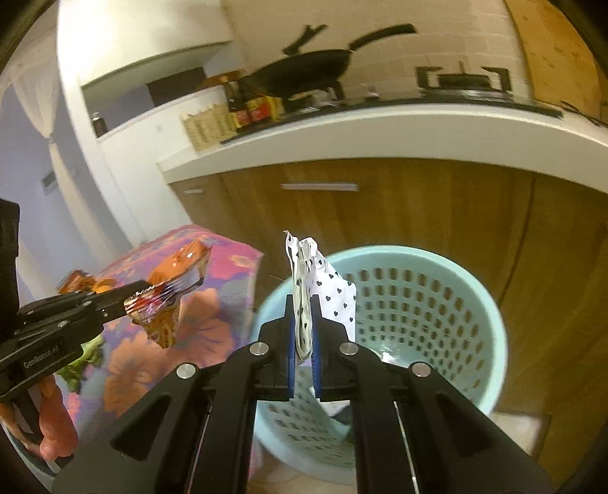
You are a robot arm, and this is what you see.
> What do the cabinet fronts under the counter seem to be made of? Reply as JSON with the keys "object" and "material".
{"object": "cabinet fronts", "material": "wood"}
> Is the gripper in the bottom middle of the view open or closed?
Closed
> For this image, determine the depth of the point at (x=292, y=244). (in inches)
5.7 inches.
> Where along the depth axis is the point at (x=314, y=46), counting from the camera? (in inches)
25.7 inches.
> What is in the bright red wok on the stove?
The wok on the stove is black, not bright red, and its contents can't be seen from here.
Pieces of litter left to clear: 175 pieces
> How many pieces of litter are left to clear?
175 pieces
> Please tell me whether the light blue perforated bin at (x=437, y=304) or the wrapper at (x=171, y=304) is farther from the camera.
The light blue perforated bin.
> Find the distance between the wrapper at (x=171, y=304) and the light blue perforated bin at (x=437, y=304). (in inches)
11.6 inches.
